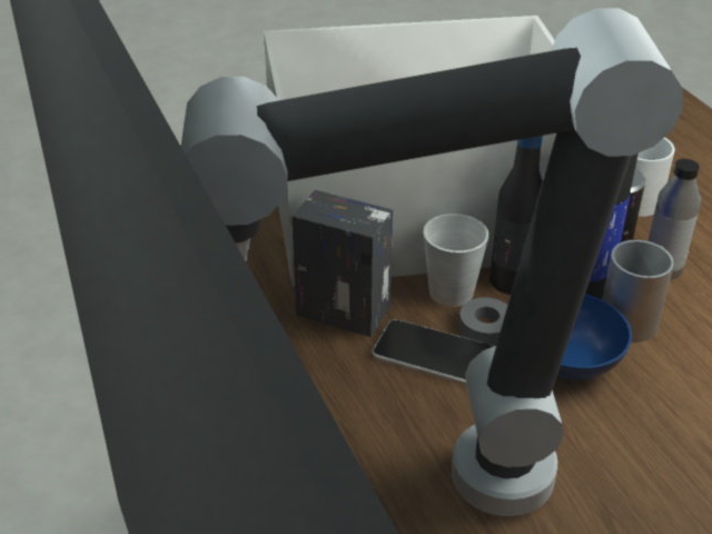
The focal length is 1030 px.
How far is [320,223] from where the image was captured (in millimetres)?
1197

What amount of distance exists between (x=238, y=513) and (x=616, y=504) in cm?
59.1

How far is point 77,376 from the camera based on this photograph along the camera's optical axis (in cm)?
218.3

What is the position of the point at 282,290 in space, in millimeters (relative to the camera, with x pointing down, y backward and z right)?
(31, -1342, -96)

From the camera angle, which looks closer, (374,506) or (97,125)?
(374,506)

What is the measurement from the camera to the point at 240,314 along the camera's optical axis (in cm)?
47.9

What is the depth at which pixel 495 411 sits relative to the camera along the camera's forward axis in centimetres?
97.8

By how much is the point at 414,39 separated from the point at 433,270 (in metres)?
0.385

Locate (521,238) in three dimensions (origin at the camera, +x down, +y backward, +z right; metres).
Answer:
(-0.036, -1.279, 0.207)

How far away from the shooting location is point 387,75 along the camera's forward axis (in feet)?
4.953

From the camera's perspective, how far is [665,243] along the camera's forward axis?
1.328 metres

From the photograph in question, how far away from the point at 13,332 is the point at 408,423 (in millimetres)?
1393

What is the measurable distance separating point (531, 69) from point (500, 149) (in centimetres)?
48.5

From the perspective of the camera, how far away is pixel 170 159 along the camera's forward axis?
22.94 inches

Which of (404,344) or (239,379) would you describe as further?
(404,344)

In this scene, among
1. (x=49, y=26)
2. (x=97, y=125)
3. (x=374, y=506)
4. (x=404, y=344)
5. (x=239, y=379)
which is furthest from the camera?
(x=404, y=344)

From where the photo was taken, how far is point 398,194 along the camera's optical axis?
4.215 ft

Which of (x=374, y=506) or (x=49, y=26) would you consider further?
(x=49, y=26)

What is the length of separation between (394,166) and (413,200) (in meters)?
0.060

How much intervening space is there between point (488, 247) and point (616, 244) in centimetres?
17.2

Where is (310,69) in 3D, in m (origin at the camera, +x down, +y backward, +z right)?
(-0.285, -1.485, -0.065)

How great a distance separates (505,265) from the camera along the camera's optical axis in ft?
4.303

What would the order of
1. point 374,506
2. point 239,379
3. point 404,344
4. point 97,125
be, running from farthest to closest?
1. point 404,344
2. point 97,125
3. point 239,379
4. point 374,506
